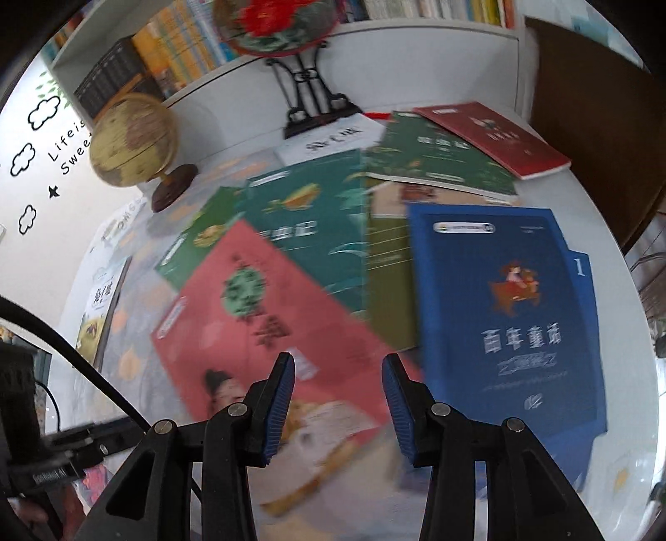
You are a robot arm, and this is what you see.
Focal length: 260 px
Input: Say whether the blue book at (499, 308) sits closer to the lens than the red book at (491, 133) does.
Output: yes
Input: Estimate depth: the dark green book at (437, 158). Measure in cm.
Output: 24.7 cm
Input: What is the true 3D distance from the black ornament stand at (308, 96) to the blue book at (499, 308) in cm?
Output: 43.9 cm
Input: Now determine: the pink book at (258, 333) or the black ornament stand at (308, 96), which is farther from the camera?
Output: the black ornament stand
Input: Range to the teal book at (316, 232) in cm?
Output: 22.2 cm
